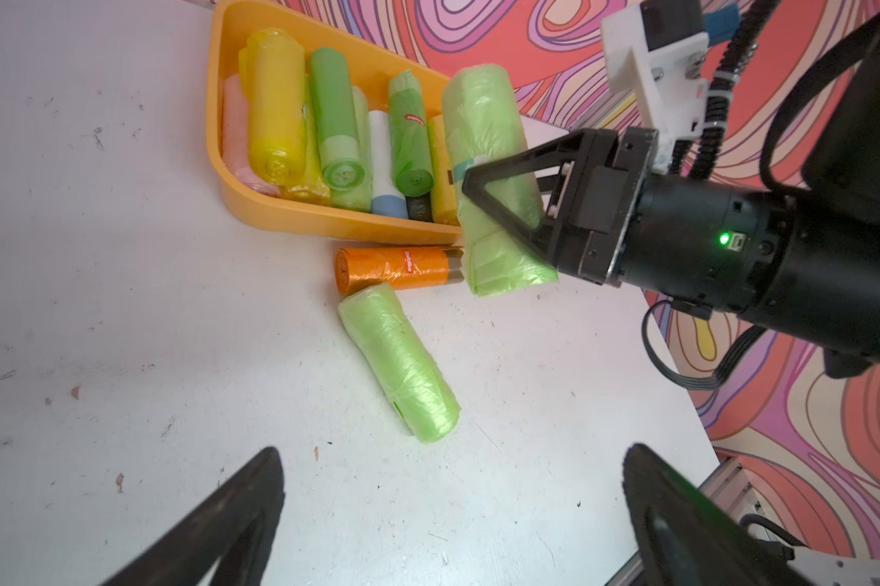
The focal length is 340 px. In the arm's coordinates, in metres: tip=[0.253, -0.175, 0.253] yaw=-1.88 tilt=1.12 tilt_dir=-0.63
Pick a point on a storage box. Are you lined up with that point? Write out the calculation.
Storage box: pixel (296, 215)
Going straight down, the gripper lands at: (282, 490)
Error right in the picture ≈ -0.044 m, ignoring height (the point only appears right of the landing spot because of the viewpoint)
Error up in the picture ≈ 0.192 m
Picture right, in the arm's axes = (cos(yaw), sin(yaw)) = (cos(-1.88), sin(-1.88)) = (-0.304, -0.953)
Picture up, in the arm's axes = (-sin(yaw), cos(yaw)) = (0.953, -0.304)
Move = error right × picture right + error up × picture up = -0.044 × (-0.304, -0.953) + 0.192 × (0.953, -0.304) = (0.196, -0.016) m
New position = tip + move = (0.253, -0.175) + (0.196, -0.016) = (0.449, -0.191) m
Length of the move = √(0.196² + (-0.016)²) = 0.197 m
Lined up (within 0.02 m)? 0.197 ≥ 0.02, so no
